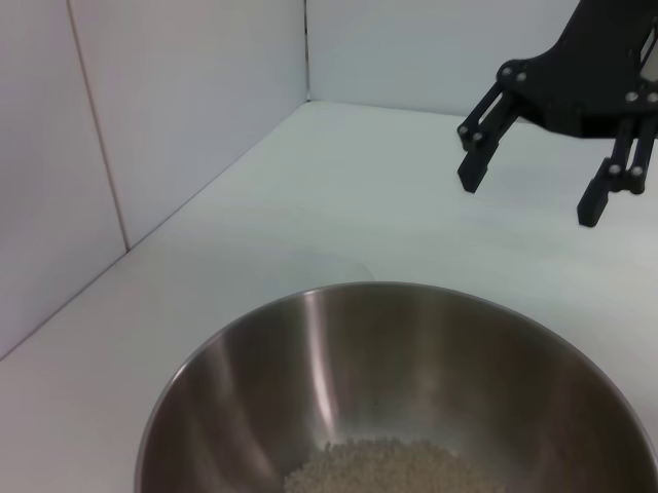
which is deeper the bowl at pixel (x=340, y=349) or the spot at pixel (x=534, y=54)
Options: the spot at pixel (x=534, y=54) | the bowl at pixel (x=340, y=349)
the spot at pixel (x=534, y=54)

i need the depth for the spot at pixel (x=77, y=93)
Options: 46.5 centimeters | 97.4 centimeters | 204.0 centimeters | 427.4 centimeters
46.5 centimeters

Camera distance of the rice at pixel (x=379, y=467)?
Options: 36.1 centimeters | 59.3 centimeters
36.1 centimeters

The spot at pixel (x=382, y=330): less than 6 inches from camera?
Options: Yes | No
No

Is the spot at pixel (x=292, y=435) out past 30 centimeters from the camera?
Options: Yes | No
Yes

